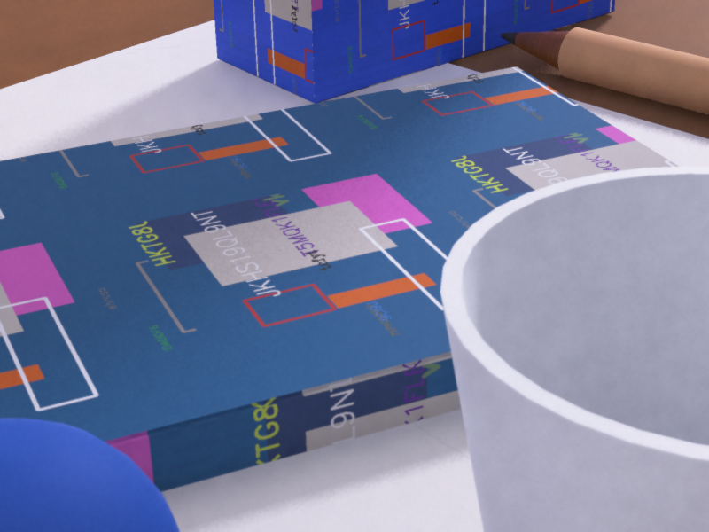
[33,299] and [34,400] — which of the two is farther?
[33,299]

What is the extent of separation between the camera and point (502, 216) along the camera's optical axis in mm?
227

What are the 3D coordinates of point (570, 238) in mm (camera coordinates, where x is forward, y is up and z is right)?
(238, 5, 37)

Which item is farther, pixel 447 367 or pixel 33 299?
pixel 33 299

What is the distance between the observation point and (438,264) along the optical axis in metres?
0.35

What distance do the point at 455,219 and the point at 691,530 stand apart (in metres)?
0.20

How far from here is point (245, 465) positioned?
0.30m

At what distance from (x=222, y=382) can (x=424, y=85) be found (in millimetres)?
183

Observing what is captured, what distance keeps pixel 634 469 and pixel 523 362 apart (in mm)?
64

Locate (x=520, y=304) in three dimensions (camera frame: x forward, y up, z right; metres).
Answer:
(0.234, -0.006, 0.028)

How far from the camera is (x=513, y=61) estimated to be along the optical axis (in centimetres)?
52.3

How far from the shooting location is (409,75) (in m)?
0.51

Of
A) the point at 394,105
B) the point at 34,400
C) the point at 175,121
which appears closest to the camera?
the point at 34,400

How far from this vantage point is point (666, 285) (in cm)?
24.7

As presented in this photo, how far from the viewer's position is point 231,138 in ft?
1.38

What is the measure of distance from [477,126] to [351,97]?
1.81 inches

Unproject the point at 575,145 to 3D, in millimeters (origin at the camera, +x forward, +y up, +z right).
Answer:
(412, 35, 65)

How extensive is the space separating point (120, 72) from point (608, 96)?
0.18 meters

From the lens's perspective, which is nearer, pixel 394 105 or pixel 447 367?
pixel 447 367

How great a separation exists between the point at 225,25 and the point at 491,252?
0.31 m

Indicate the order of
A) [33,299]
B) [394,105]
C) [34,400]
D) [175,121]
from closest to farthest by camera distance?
1. [34,400]
2. [33,299]
3. [394,105]
4. [175,121]

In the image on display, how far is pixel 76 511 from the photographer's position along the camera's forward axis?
0.21 m

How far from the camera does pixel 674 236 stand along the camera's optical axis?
24.4 centimetres
